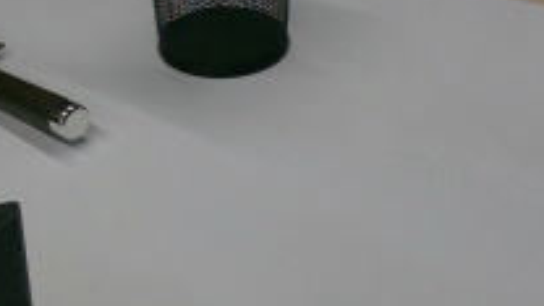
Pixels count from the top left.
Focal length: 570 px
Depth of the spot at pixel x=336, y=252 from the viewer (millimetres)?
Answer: Looks like 232mm.
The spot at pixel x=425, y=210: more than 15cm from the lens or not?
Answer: Yes.
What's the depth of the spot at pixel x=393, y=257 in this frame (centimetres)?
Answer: Close to 23cm.
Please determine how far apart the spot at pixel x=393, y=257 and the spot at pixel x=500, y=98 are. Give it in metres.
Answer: Around 0.14m.
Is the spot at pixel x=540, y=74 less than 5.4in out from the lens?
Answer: No.
